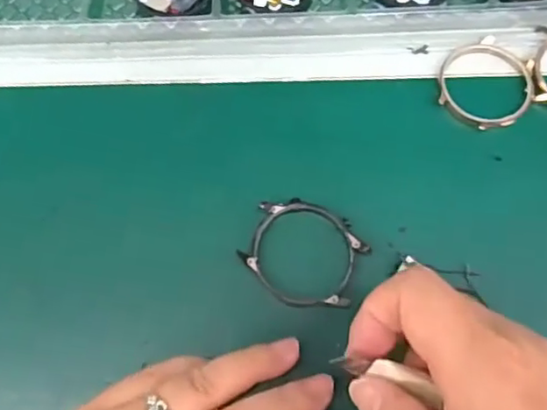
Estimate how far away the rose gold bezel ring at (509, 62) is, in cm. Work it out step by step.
Opposite edges: (437, 84), (534, 84)
Physical span ≈ 4.9 cm
Apparent span = 534 - 437 = 97 px
Focal length ≈ 570 px
Distance from the camera = focal length * physical span / apparent span = 570 * 4.9 / 97 = 28.8 cm
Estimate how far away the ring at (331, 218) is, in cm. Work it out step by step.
Opposite edges: (237, 255), (348, 297)
Physical span ≈ 5.4 cm
Apparent span = sqrt((348 - 237)^2 + (297 - 255)^2) = 119 px
Distance from the camera = focal length * physical span / apparent span = 570 * 5.4 / 119 = 25.9 cm
